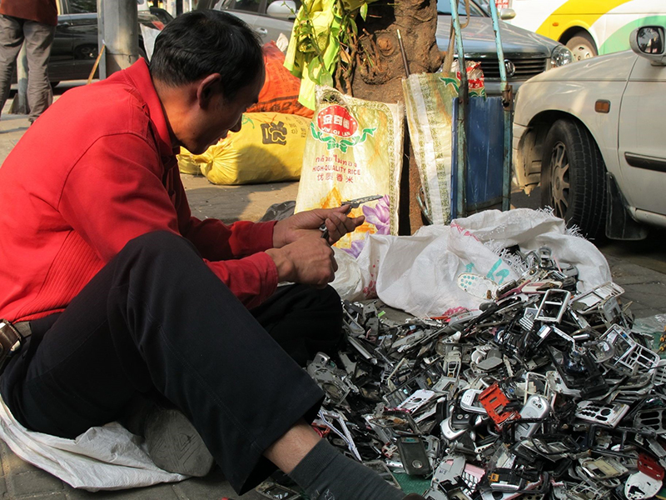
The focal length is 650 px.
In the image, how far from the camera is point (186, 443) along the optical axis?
1997mm

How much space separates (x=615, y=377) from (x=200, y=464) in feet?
4.79

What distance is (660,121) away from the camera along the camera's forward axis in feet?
12.2

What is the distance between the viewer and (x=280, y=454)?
154cm

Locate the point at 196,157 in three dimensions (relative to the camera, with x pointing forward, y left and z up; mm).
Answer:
(6375, 1338, 904)

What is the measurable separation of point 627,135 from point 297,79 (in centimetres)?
385

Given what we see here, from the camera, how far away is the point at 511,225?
11.7 ft

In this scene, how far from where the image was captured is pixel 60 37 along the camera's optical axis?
37.8ft

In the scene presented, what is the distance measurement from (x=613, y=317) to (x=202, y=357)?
189 cm

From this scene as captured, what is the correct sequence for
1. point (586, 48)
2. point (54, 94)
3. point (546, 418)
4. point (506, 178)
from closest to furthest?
point (546, 418), point (506, 178), point (586, 48), point (54, 94)

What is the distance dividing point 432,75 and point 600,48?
719 centimetres

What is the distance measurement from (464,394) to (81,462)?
1227 mm

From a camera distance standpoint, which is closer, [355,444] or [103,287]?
[103,287]

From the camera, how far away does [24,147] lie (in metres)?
1.90

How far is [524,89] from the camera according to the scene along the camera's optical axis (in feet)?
16.6

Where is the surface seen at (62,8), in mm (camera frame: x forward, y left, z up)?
(12023, 5007, 4467)

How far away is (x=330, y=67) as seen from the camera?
429 centimetres

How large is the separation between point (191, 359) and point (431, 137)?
2.80m

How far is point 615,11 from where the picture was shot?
9.53 metres

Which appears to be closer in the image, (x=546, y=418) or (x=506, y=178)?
(x=546, y=418)

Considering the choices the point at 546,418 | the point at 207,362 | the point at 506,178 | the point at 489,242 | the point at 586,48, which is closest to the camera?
the point at 207,362

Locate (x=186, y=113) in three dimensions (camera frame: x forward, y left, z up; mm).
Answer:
(1965, 443, 412)

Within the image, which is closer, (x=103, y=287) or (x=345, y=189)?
(x=103, y=287)
